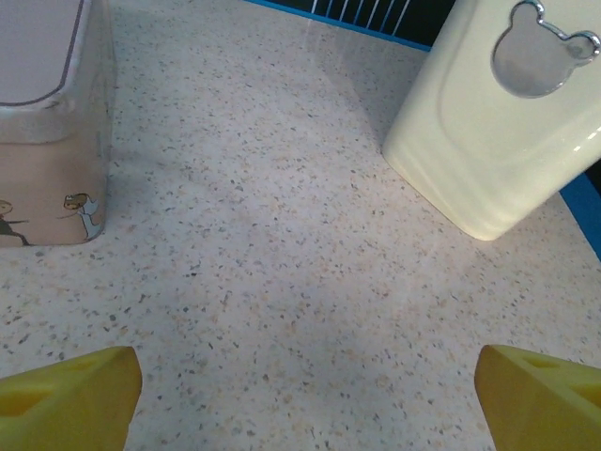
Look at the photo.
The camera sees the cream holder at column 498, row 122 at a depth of 8.6 in.
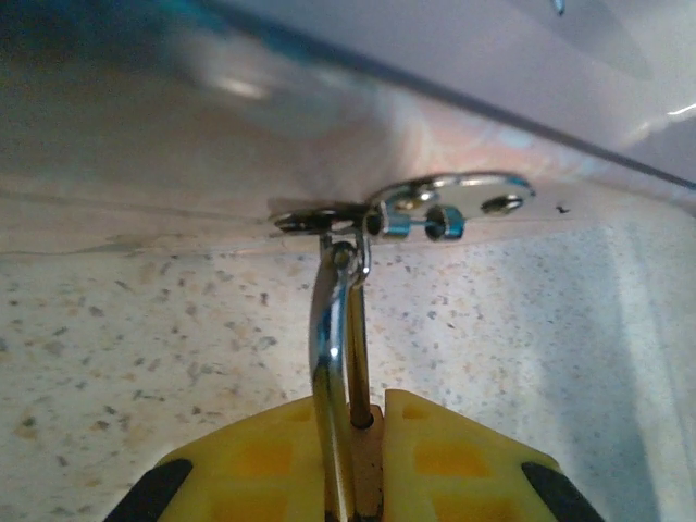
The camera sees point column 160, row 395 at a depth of 3.8 in.
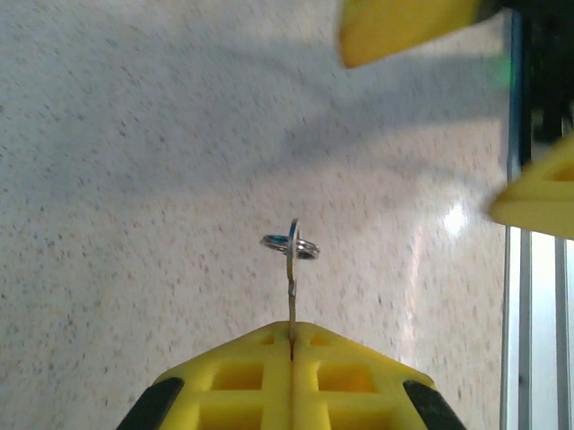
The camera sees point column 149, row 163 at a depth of 10.7 in.
